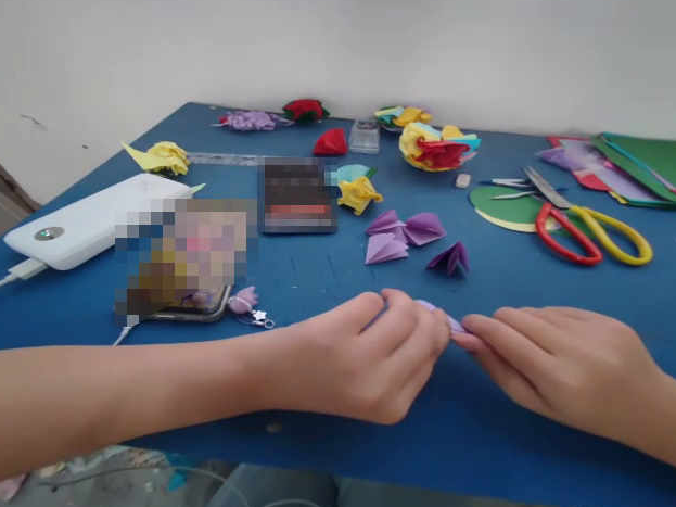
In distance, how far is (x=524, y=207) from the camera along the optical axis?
40.8 centimetres

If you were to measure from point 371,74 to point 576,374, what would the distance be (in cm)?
62.1

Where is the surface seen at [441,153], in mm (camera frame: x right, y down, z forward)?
(125, -161, 404)

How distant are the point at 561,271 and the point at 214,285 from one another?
31.7 cm

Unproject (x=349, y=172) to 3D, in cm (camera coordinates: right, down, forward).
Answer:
(1.3, -12.4, 38.3)

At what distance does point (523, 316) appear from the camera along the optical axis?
0.215 meters

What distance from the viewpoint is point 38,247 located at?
26.9 cm

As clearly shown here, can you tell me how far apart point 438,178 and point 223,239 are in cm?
29.3

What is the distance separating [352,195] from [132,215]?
21.3 cm

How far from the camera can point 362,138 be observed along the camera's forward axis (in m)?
0.509

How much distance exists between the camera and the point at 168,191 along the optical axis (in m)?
0.329

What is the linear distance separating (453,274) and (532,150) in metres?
0.379

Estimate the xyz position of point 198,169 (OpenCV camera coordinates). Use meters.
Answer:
(-0.178, -0.143, 0.415)

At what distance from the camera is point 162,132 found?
482 mm

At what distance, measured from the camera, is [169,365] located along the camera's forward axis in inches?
7.11

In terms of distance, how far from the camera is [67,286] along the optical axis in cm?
26.1

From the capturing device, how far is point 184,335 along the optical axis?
0.823ft

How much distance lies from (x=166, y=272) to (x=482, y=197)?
1.192ft
